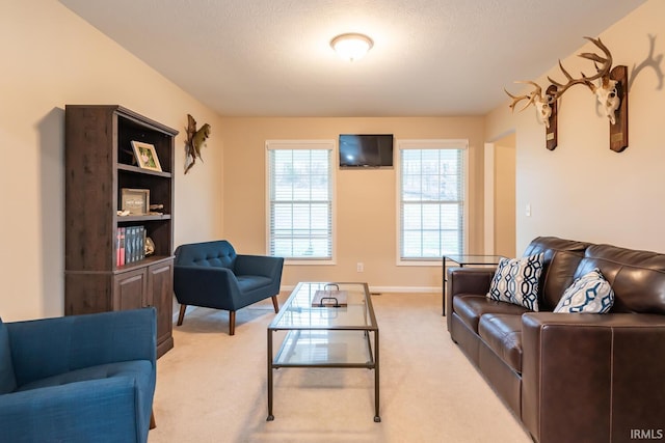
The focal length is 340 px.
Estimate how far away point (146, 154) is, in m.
2.625
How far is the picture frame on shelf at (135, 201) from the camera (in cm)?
264.6
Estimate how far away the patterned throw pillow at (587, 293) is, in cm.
176.5
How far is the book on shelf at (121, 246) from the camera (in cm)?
234.4
